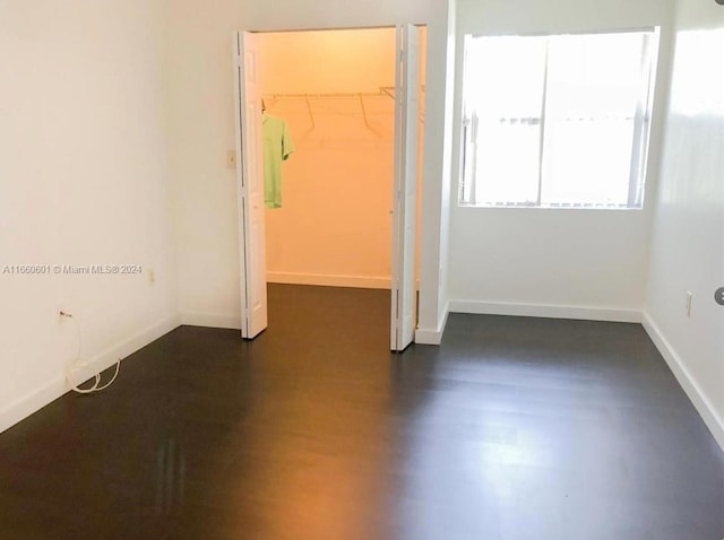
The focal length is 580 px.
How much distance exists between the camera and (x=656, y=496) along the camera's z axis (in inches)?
91.9

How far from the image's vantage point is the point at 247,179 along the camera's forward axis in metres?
4.02

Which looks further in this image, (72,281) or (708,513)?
(72,281)

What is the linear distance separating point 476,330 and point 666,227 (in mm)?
1550

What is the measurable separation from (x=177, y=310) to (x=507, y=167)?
9.62ft

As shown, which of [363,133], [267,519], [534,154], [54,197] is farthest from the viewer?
[363,133]

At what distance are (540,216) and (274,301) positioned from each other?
2.50 meters

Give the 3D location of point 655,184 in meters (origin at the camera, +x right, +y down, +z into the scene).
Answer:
(2.29, -0.67, 4.54)

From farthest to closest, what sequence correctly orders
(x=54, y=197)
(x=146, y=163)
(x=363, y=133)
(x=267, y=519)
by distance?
(x=363, y=133)
(x=146, y=163)
(x=54, y=197)
(x=267, y=519)

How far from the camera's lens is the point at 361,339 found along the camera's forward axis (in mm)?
4309

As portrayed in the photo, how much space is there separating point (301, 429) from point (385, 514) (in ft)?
2.59

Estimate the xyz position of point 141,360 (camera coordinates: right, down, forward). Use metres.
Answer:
(-1.44, 0.60, 3.81)

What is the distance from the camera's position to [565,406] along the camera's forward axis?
125 inches

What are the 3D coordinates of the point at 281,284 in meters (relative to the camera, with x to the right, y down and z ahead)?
(-0.86, 0.15, 6.18)

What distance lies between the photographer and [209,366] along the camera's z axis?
3.72 m

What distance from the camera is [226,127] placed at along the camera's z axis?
4.19 metres

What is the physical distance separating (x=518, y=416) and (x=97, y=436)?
2107 mm

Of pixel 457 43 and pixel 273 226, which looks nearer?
pixel 457 43

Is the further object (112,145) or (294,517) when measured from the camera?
(112,145)

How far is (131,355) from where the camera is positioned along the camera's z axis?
3.89 meters

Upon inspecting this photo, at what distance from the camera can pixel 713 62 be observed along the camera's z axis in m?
3.20

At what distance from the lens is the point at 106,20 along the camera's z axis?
11.4 feet

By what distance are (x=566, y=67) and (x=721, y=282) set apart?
241 centimetres
